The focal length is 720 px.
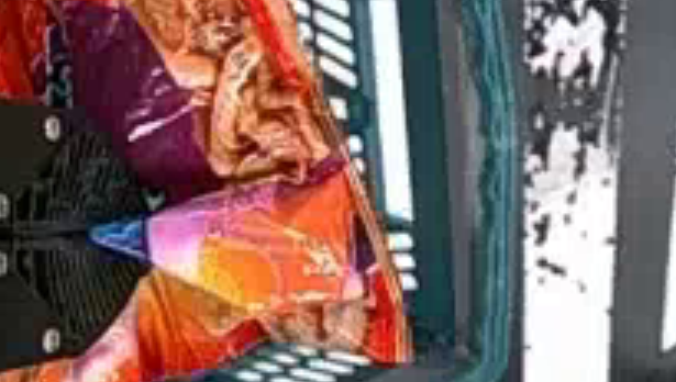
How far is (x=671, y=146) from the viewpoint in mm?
2103

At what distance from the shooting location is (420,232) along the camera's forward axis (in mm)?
282

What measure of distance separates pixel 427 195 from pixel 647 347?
2.275 m

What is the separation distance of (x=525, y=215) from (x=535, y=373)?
47.0cm

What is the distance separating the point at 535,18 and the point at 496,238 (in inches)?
58.39

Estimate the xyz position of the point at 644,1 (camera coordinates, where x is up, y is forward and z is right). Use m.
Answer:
(0.497, 1.877, 0.807)

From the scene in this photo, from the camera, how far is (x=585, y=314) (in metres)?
1.994

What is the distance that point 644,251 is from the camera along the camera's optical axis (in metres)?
2.134

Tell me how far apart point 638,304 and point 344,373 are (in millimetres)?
2131

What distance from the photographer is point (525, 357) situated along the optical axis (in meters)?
1.853

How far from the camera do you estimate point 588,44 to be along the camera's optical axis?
5.783 ft

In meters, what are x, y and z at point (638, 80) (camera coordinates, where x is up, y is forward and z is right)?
(0.298, 1.928, 0.815)

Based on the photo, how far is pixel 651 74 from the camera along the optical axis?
1.966 m

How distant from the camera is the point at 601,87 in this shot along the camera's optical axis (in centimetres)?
183.6

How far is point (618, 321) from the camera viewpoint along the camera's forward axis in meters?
2.111

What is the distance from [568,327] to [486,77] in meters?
1.861

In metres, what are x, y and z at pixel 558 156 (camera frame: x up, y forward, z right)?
(0.084, 1.775, 0.552)
